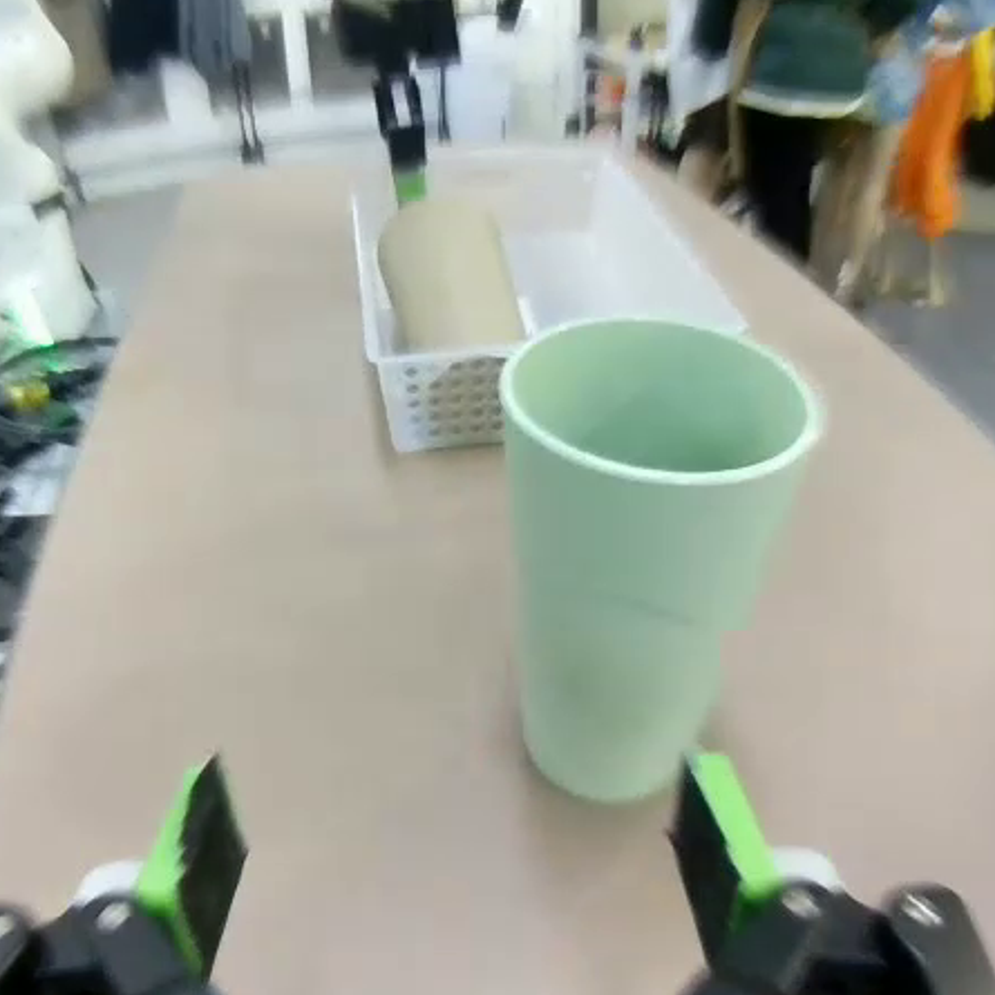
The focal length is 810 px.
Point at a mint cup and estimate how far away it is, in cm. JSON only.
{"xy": [660, 437], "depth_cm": 26.1}
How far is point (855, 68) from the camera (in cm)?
154.5
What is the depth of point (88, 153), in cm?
351.4
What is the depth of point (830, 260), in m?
2.12
